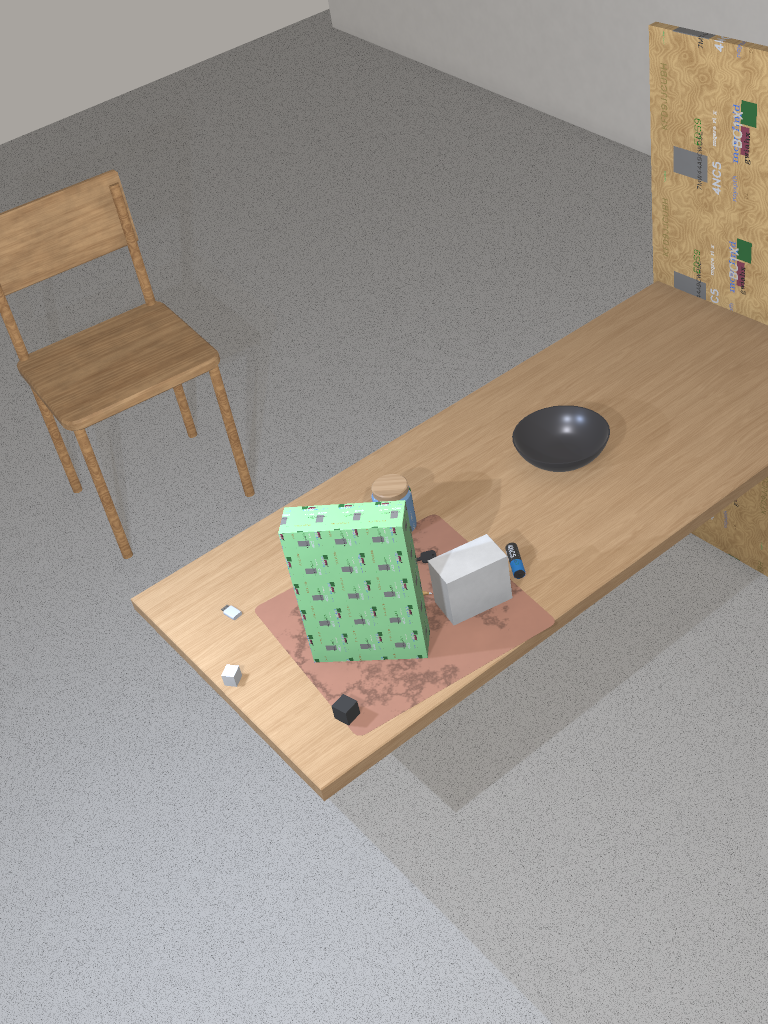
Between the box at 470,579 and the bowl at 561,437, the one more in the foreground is the box.
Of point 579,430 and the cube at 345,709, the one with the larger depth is point 579,430.
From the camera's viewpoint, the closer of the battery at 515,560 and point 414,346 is the battery at 515,560.
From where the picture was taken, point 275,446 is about 3.62 meters away.
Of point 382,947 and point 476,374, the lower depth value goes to point 382,947.
